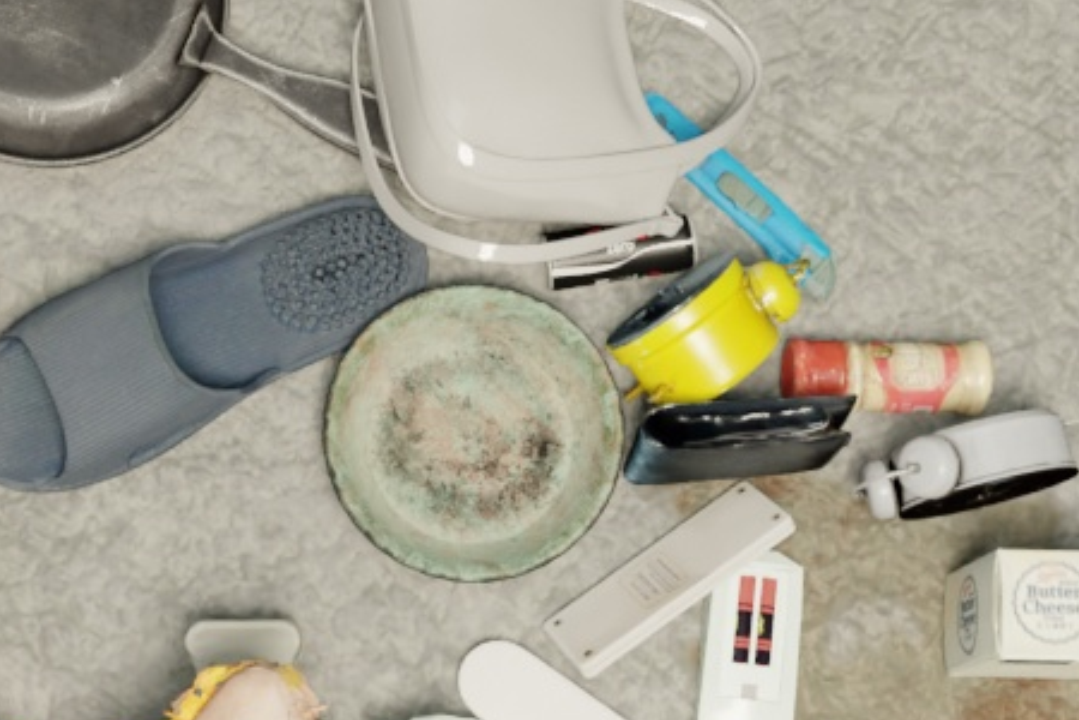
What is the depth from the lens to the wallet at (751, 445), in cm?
114.4
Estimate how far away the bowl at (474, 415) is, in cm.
116.2
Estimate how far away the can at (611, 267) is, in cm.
118.4
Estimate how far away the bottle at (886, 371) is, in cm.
117.6
